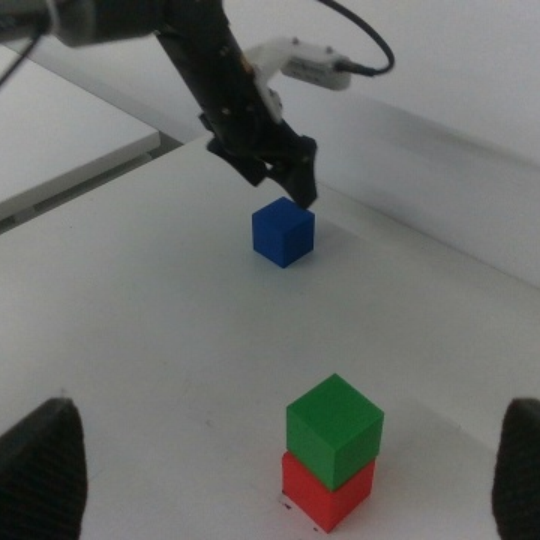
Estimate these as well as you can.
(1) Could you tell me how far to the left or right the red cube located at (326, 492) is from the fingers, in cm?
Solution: right 5 centimeters
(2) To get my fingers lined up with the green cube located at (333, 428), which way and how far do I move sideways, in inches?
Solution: right 2 inches
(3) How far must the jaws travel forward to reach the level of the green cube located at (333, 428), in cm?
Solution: 30 centimeters
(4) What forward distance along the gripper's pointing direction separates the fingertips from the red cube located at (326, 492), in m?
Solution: 0.31 meters
